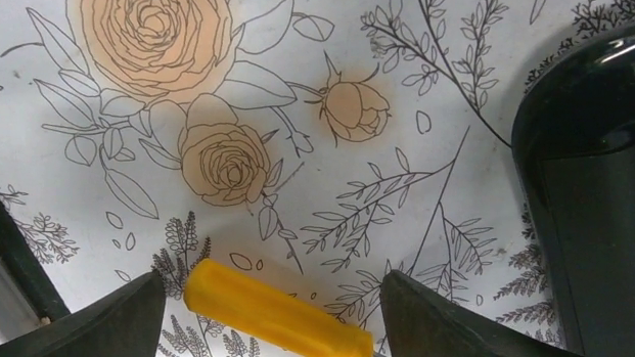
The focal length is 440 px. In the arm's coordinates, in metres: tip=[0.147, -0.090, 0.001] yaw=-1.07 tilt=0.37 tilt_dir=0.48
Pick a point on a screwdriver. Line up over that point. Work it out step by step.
Screwdriver: pixel (228, 297)
Going straight down, the gripper lands at: (270, 279)
Error right in the image ≈ -0.013 m
Error up in the image ≈ 0.000 m
Image right, in the arm's axes = (cos(yaw), sin(yaw)) = (cos(-1.07), sin(-1.07)) = (0.480, -0.877)
Image up, in the arm's axes = (-sin(yaw), cos(yaw)) = (0.877, 0.480)
Move = error right × image right + error up × image up = -0.013 × (0.480, -0.877) + 0.000 × (0.877, 0.480) = (-0.006, 0.011) m
Goal = tip + move = (0.147, -0.090) + (-0.006, 0.011) = (0.141, -0.079) m
Length of the move = √((-0.006)² + 0.011²) = 0.013 m
Lined up already (within 0.02 m)? 0.013 < 0.02, so yes
